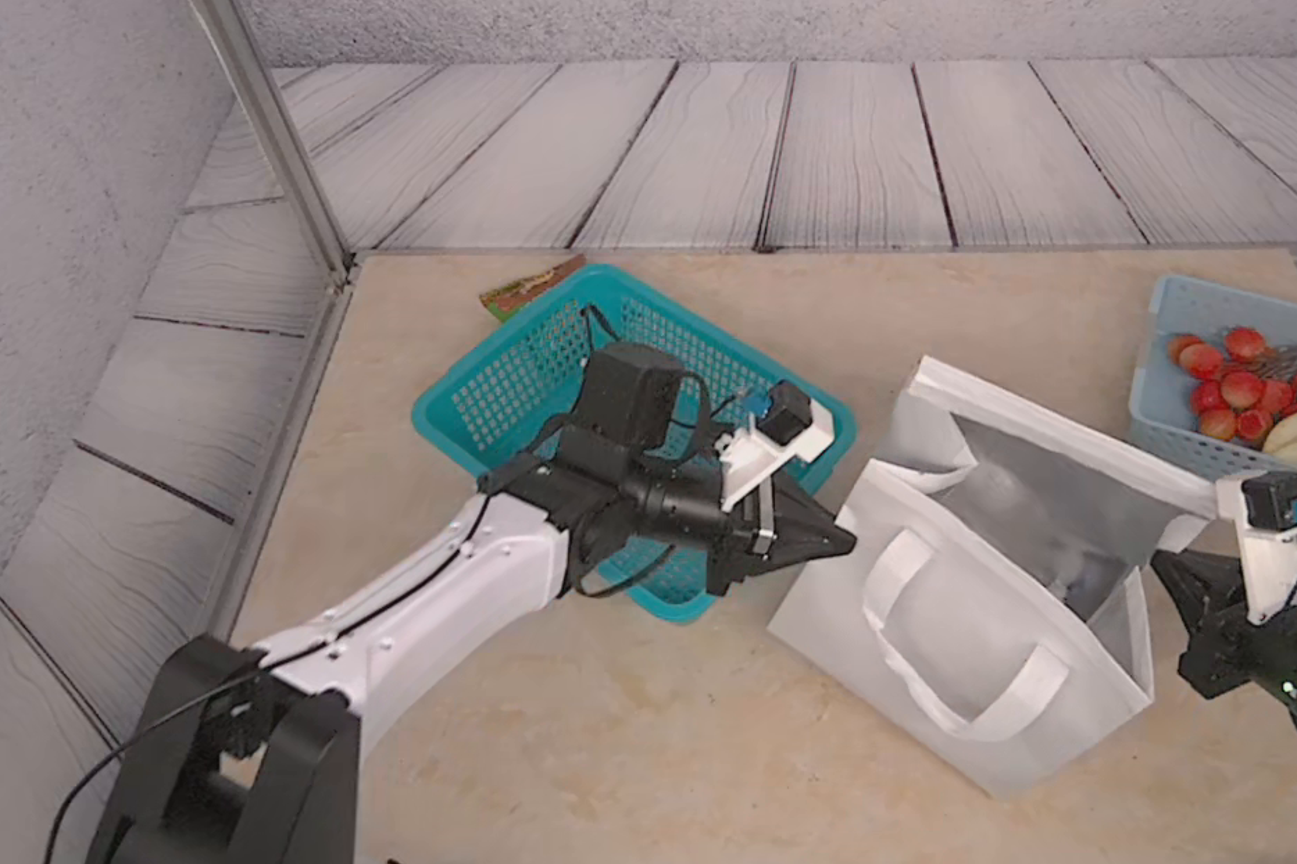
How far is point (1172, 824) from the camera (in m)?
0.831
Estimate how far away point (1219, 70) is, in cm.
109.1
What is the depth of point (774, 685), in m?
0.895
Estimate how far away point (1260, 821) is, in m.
0.829
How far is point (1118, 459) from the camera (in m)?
0.706
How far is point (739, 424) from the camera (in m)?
0.693
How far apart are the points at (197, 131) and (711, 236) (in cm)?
55.0
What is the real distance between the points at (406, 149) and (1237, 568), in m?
0.930
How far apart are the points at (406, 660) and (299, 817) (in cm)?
8.5
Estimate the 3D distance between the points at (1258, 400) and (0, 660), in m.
1.087
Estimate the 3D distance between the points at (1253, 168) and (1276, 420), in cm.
32.1
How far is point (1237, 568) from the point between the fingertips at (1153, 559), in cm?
10.7
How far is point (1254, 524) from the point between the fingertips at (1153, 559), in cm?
12.1
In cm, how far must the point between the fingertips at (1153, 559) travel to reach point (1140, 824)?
23.5
